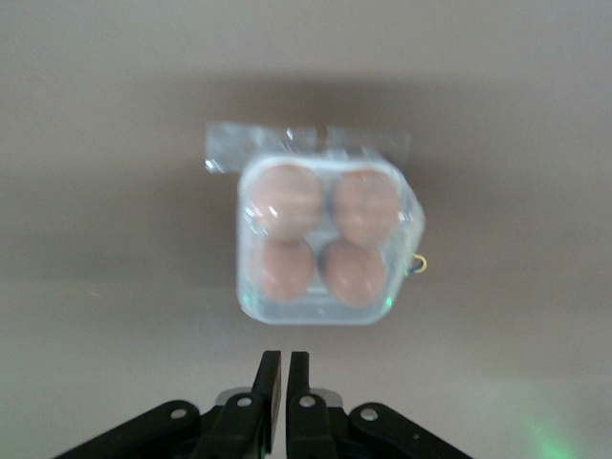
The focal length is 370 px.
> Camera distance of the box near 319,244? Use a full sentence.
The photo places the box near 319,244 at a depth of 24.0 cm.
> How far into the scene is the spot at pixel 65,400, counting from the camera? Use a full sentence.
Judging by eye, the spot at pixel 65,400 is 32.9 cm from the camera.
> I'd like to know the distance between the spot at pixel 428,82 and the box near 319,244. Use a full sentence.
The segment joining the spot at pixel 428,82 and the box near 319,244 has a length of 12.0 cm.
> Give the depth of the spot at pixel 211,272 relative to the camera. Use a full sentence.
From the lens, the spot at pixel 211,272 is about 27.8 cm away.
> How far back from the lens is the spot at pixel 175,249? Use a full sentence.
The spot at pixel 175,249 is at a depth of 26.4 cm.
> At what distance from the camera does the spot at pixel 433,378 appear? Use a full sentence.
The estimated depth of the spot at pixel 433,378 from the camera is 38.0 cm.
